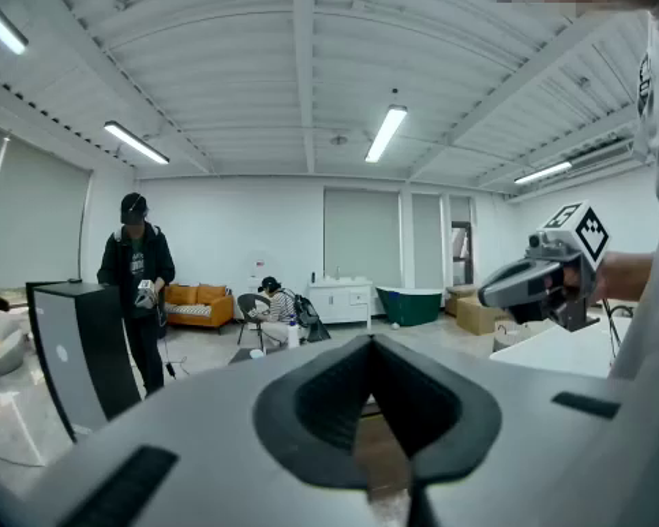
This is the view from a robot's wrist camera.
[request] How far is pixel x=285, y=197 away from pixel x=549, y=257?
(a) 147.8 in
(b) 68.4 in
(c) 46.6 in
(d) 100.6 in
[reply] (a) 147.8 in
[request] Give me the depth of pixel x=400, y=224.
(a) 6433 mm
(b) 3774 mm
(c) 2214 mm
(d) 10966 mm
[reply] (b) 3774 mm
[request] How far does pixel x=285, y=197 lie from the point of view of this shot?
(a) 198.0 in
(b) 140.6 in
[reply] (b) 140.6 in
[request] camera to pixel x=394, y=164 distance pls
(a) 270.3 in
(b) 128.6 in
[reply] (b) 128.6 in
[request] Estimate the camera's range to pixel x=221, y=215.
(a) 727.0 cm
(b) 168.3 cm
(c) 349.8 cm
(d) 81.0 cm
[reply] (c) 349.8 cm
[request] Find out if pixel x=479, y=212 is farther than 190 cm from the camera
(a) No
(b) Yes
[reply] (b) Yes
